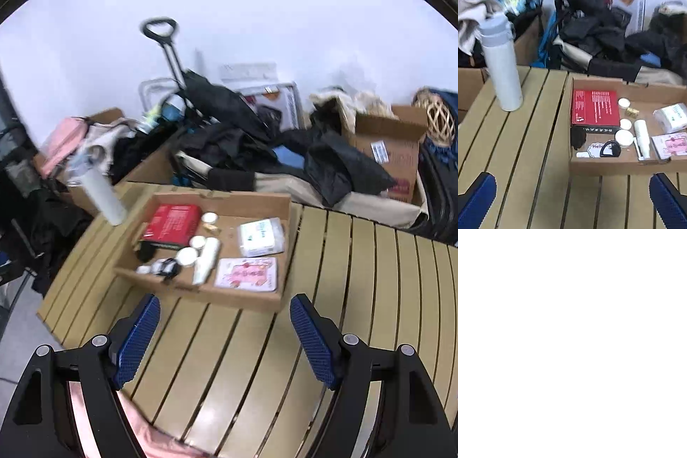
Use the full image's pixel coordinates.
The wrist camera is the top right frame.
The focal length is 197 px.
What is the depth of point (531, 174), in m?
0.377
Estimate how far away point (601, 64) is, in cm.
61.0
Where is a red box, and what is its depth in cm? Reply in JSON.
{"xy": [595, 107], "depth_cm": 43.9}
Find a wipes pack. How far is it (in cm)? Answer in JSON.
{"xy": [673, 116], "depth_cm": 42.4}
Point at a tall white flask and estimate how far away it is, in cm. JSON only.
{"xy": [503, 66], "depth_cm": 36.8}
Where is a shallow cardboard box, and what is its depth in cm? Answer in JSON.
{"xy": [640, 164], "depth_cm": 34.1}
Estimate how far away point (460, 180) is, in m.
0.354
